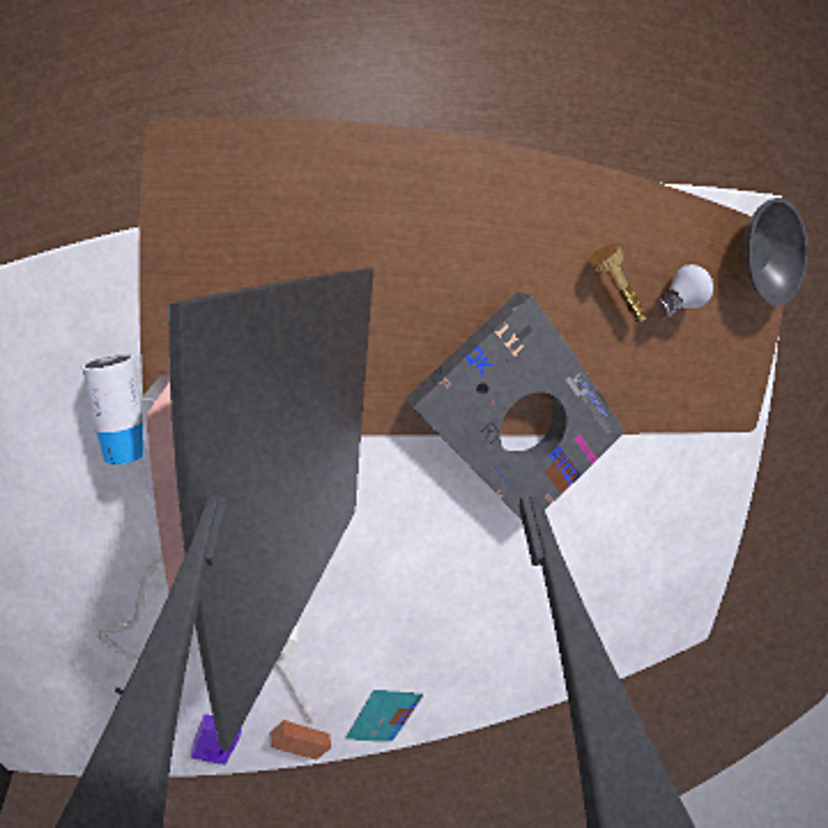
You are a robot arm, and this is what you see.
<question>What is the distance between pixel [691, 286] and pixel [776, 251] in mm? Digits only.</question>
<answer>144</answer>
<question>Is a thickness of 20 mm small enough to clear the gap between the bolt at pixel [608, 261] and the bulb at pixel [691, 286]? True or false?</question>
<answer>false</answer>
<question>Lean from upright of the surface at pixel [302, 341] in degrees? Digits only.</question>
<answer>22</answer>
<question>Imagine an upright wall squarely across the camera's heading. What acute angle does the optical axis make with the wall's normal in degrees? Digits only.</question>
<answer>65</answer>
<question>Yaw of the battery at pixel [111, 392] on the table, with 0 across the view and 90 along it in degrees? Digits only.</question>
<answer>89</answer>
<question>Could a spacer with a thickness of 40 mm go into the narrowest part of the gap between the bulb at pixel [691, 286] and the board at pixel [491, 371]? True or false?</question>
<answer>true</answer>
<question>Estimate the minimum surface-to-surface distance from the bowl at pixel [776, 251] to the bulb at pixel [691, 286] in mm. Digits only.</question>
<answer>45</answer>
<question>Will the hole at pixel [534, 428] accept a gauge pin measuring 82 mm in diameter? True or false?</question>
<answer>false</answer>
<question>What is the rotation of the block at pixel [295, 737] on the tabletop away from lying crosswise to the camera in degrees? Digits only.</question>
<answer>38</answer>
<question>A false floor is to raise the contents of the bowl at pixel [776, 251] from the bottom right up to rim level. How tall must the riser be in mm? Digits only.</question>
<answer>26</answer>
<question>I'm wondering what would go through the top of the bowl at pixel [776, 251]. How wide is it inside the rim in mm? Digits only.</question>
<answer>86</answer>
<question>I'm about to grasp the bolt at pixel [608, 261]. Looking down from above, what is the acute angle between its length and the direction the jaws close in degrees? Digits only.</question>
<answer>49</answer>
